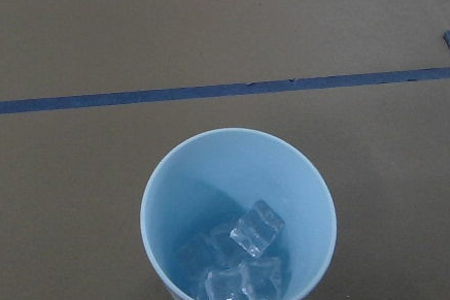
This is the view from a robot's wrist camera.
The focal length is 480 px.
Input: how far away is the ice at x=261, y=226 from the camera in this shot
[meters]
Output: The camera is 0.235 m from the ice at x=261, y=226.
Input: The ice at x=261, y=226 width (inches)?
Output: Around 0.9 in, I'd say.
